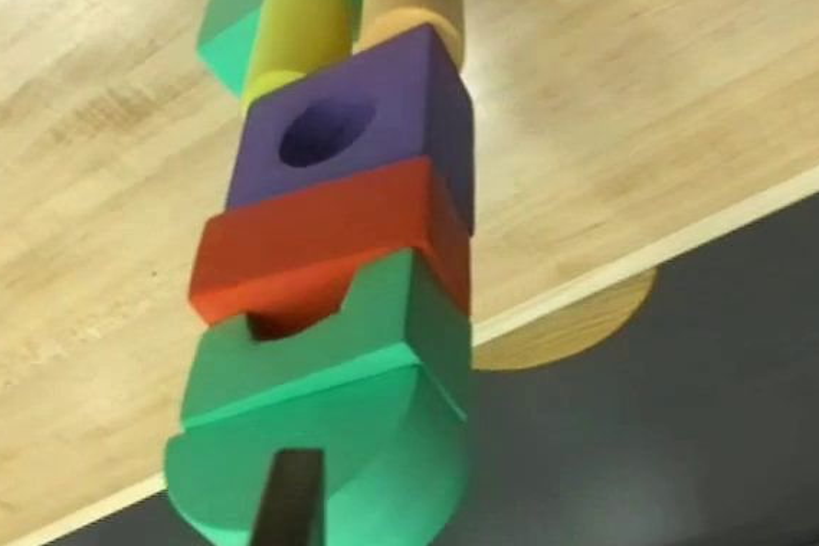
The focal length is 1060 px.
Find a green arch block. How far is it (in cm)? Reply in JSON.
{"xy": [399, 327], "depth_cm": 27.2}
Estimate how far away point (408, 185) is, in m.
0.309
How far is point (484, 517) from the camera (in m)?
2.724
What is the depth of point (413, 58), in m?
0.354
